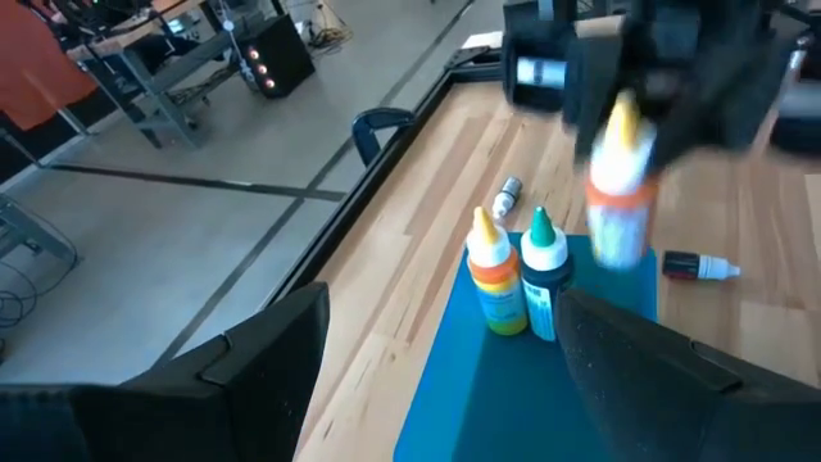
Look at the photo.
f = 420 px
Q1. Which direction and how far sideways to align the fingertips with the yellow-tipped bottle @ (491, 252)? (in cm) Just the number. Positive means right.
A1. 4.0

Q2. What depth does the camera see the yellow-tipped bottle @ (491, 252) at? (in cm) Just the number.
A2. 26.8

